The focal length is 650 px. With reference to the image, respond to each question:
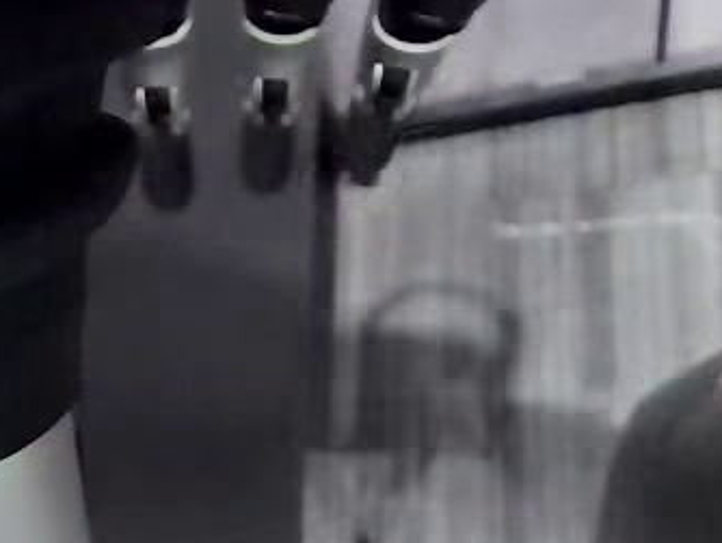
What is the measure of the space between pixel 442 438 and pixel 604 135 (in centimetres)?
32.0

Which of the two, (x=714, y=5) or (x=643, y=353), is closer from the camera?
(x=714, y=5)

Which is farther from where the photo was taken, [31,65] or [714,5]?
[714,5]

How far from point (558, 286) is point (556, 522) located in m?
0.208

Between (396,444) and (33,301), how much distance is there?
61.2 cm

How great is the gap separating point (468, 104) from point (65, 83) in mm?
606

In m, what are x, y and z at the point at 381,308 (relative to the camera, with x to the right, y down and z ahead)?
(0.021, 0.038, 0.686)

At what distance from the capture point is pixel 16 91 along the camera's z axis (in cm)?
5.3

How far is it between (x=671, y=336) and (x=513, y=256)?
0.149m

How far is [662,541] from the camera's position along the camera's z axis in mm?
157

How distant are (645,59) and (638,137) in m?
0.089

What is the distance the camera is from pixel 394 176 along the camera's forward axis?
0.715 meters

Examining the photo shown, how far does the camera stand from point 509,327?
0.634m

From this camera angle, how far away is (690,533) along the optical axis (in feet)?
0.496

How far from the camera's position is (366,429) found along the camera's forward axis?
0.663m

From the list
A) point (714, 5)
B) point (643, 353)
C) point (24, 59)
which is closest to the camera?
point (24, 59)

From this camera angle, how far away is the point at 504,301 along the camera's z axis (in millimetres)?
641

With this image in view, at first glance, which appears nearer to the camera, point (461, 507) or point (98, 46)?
point (98, 46)

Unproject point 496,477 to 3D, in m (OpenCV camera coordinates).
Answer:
(0.122, 0.187, 0.607)

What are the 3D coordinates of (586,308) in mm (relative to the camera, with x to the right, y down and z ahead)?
(200, 33, 613)

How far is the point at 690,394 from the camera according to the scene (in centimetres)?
18.2

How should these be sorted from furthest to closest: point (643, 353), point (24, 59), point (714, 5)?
point (643, 353) → point (714, 5) → point (24, 59)

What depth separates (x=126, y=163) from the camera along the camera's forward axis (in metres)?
0.066
